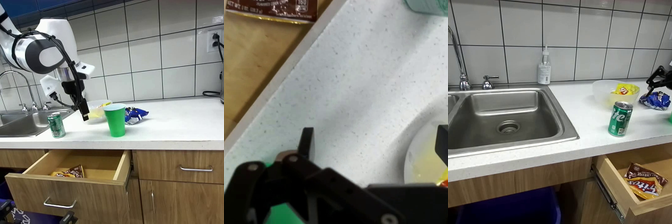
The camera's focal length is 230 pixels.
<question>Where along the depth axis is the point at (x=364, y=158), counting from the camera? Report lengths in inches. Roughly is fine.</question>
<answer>about 12in</answer>
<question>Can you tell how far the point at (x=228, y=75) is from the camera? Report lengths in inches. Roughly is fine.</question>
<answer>about 14in</answer>
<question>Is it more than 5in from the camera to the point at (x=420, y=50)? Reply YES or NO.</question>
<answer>YES</answer>
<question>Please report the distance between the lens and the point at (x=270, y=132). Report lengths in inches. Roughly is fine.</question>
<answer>about 10in</answer>
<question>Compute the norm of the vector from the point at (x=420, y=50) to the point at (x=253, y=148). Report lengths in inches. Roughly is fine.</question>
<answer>about 8in</answer>
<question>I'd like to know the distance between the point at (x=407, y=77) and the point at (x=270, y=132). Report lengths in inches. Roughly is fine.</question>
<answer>about 7in</answer>
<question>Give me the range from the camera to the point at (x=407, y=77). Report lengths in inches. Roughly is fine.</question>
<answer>about 11in</answer>
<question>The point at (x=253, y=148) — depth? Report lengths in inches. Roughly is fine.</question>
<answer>about 10in</answer>
